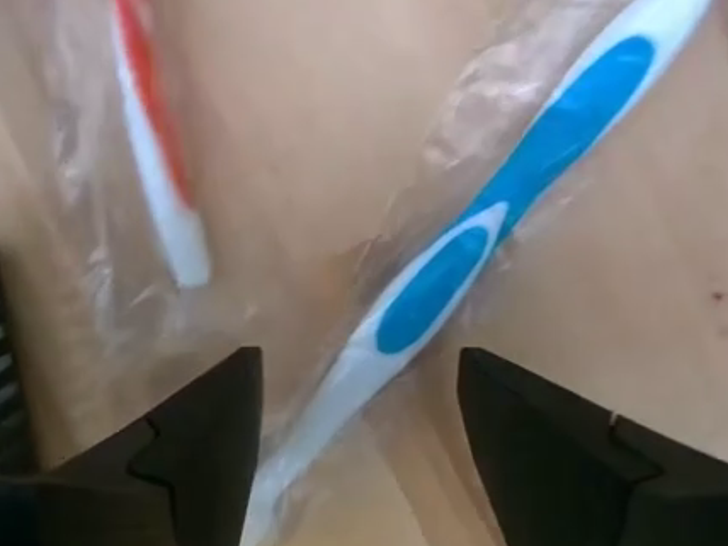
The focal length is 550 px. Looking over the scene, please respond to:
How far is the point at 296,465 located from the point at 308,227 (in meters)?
0.050

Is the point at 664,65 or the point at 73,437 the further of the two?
the point at 73,437

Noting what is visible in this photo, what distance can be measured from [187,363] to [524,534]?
79 millimetres

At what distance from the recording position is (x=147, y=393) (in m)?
0.127

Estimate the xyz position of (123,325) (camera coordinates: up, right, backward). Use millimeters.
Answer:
(-12, -57, -125)

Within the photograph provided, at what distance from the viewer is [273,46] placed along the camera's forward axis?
0.114 meters

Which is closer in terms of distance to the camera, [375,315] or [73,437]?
[375,315]

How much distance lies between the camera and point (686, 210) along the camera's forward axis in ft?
0.363

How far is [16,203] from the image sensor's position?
12.3 cm

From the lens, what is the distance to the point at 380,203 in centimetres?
11.6

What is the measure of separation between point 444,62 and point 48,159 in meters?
0.091

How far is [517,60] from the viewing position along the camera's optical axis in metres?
0.110

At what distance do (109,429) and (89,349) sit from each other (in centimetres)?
2.0

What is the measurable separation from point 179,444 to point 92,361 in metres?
0.075

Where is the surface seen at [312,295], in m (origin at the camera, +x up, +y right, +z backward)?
(-0.005, -0.012, -0.120)

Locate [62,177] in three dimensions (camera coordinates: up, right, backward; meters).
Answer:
(0.022, -0.070, -0.122)

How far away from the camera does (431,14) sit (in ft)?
0.361

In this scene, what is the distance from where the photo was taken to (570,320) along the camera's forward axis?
0.379 ft

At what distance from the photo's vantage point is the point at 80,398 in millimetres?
129
